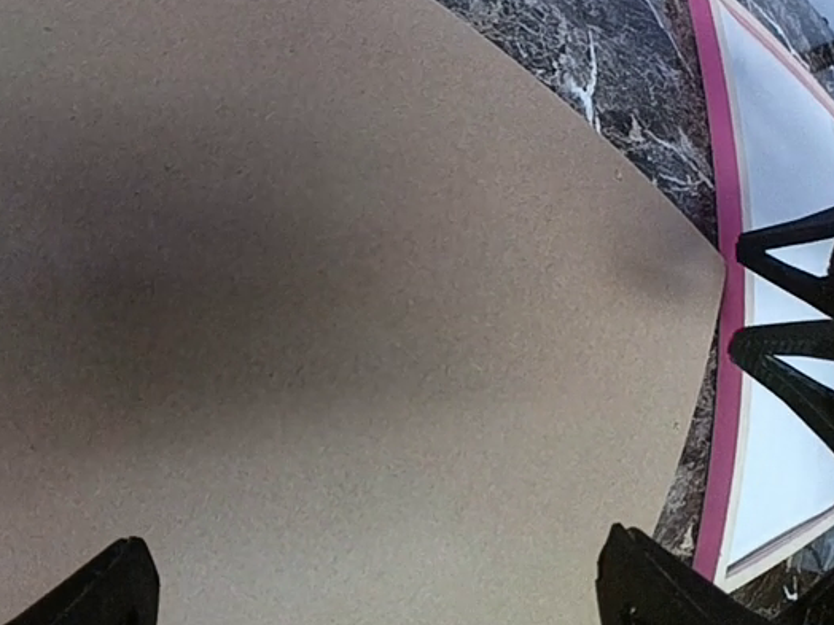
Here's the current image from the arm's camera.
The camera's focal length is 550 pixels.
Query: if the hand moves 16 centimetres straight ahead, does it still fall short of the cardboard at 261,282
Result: nope
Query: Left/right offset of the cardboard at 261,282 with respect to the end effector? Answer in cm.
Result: left: 4
